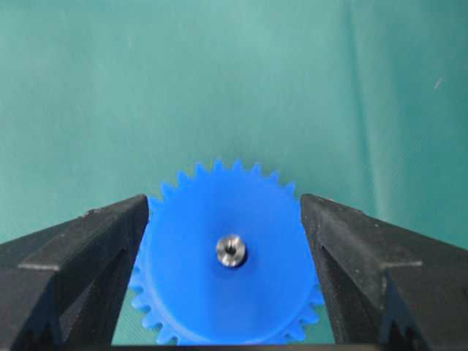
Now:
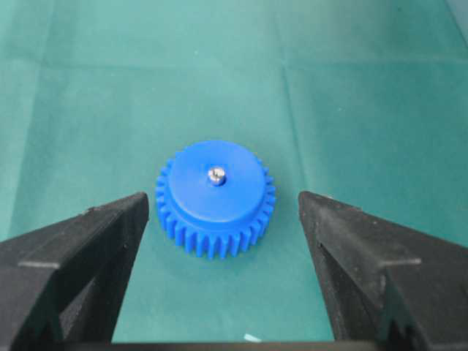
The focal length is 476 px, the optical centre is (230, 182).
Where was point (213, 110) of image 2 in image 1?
[224, 84]
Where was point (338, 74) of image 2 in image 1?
[436, 10]
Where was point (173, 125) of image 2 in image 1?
[156, 116]
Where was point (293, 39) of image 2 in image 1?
out of view
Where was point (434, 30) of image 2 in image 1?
out of view
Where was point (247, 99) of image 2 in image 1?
[283, 62]
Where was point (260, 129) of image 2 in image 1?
[304, 122]
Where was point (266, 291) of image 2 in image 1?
out of view
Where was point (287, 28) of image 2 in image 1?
out of view
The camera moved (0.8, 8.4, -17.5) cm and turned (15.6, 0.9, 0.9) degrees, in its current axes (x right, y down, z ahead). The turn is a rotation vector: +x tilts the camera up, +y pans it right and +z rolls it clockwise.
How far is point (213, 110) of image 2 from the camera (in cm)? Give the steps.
Same point in image 1: (224, 84)
Lens distortion: small
With the camera's turn undone = (224, 84) rotated by (-15.6, -0.9, -0.9) degrees = (216, 215)
Disparity in y = 215 - 110 = 105 px
Pixels from centre = 215 - 182 = 33 px
Depth = (focal length × move down - pixels from centre × move ahead) / disparity = (476 × 8.4 - 33 × (-17.5)) / 105 = (3998.4 - (-577.5)) / 105 = 4575.9 / 105 = 43.6 cm
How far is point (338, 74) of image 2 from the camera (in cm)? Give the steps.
Same point in image 1: (436, 10)
Lens distortion: small
With the camera's turn undone = (436, 10) rotated by (-15.6, -0.9, -0.9) degrees = (414, 144)
Disparity in x = 414 - 338 = 76 px
Pixels from centre = 414 - 230 = 184 px
Depth = (focal length × move right - pixels from centre × move ahead) / disparity = (476 × 0.8 - 184 × (-17.5)) / 76 = (380.8 - (-3220)) / 76 = 3600.8 / 76 = 47.4 cm
